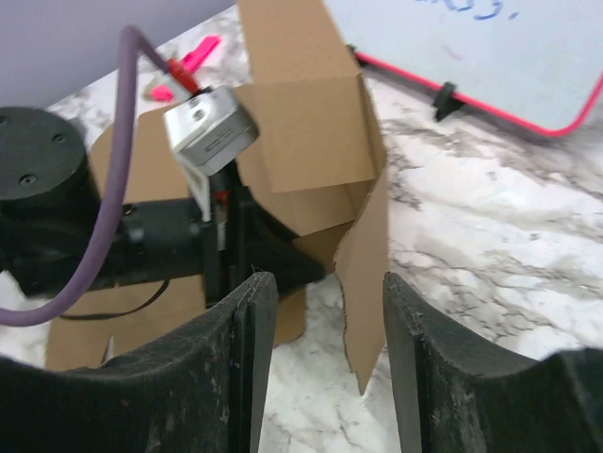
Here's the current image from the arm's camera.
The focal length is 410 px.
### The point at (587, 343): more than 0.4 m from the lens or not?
no

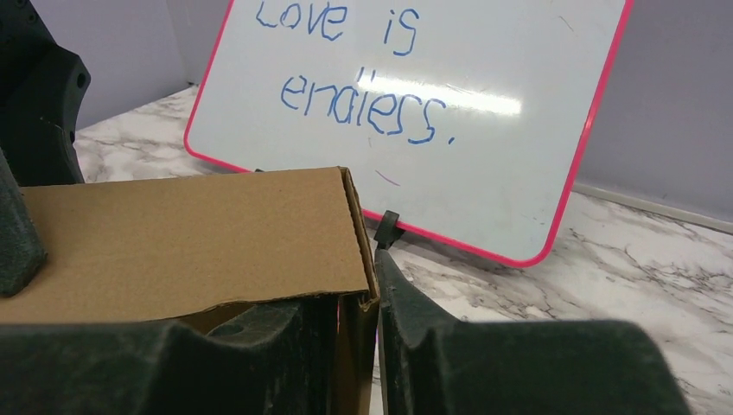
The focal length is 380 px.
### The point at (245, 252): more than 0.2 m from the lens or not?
no

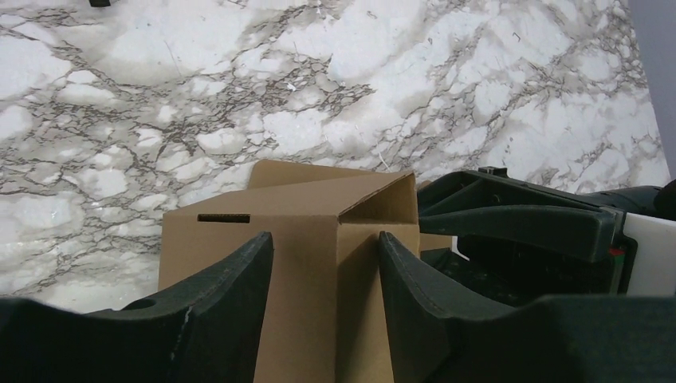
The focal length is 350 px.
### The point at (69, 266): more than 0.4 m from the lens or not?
no

